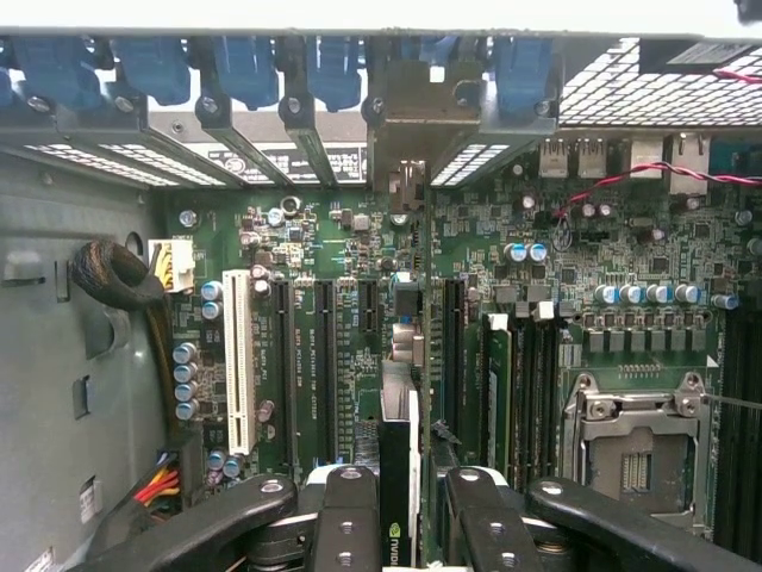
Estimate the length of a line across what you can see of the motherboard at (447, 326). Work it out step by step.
Actual size ≈ 27.5 cm
Edge pixels: (173, 302), (723, 351)
Size in pixels = sqrt((723 - 173)^2 + (351 - 302)^2) = 552 px
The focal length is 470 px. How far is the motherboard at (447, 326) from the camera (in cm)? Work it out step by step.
Depth = focal length * actual size / size in pixels = 470 * 27.5 / 552 = 23.4 cm
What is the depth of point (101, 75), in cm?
10.8
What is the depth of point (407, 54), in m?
0.11
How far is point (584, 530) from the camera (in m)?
0.09
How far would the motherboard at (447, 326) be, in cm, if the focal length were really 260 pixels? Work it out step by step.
Depth = focal length * actual size / size in pixels = 260 * 27.5 / 552 = 13.0 cm
